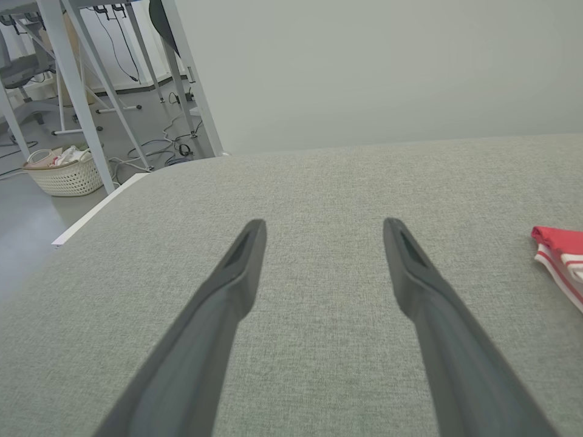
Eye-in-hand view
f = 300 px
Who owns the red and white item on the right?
I can't tell from a photo.

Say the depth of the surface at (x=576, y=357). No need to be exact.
About 16 centimetres

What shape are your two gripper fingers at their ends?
Narrow with rounded tips.

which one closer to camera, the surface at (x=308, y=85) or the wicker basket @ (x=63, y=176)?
The surface at (x=308, y=85)

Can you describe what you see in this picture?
Two grey gripper fingers reach over a mostly empty grey-green fabric-like surface, with a red and white cloth at the right edge and a basket, metal legs and cables in the background.

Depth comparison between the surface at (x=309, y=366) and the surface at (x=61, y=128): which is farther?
The surface at (x=61, y=128)

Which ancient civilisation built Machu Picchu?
The Inca.

